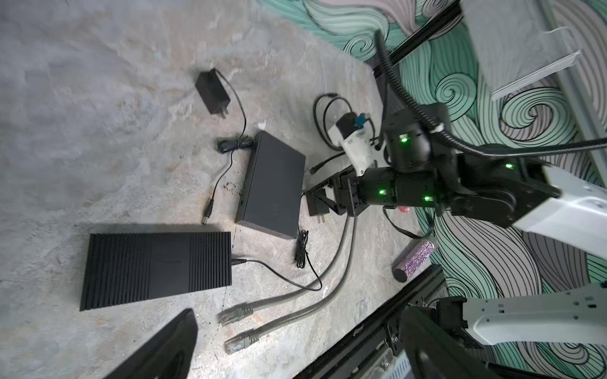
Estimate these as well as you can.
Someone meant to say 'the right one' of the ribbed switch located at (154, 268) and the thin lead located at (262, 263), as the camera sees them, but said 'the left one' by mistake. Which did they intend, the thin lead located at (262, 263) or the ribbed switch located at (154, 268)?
the thin lead
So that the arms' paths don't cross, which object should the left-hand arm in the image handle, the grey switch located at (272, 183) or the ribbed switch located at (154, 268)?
the ribbed switch
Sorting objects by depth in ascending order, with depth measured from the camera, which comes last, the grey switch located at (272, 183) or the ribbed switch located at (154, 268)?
the grey switch
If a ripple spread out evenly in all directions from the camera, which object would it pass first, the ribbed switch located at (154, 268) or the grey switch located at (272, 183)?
the ribbed switch
